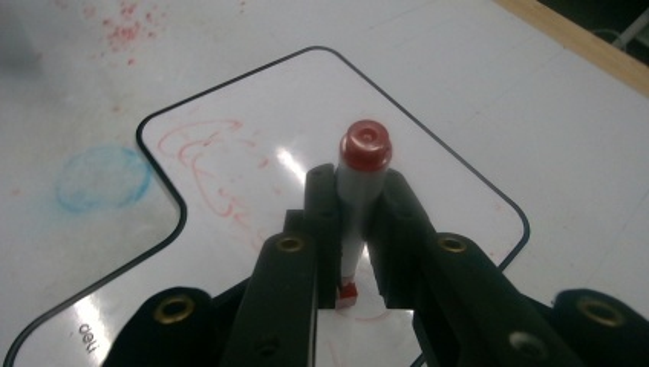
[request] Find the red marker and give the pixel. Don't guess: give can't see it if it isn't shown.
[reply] (357, 201)
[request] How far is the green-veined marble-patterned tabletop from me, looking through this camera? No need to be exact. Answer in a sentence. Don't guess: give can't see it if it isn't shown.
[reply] can't see it
